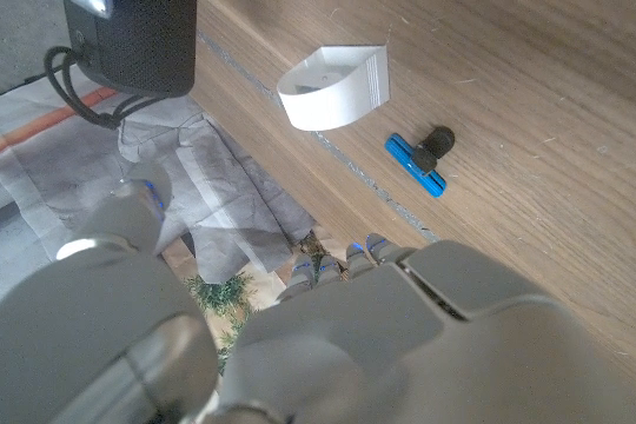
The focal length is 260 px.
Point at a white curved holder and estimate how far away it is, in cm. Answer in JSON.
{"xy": [335, 86], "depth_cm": 20.5}
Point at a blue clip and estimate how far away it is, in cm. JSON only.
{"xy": [431, 180], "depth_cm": 26.9}
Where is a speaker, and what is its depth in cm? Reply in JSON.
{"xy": [133, 35], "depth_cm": 17.0}
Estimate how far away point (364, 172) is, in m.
0.363
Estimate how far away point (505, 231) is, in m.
0.257
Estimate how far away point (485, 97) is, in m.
0.195
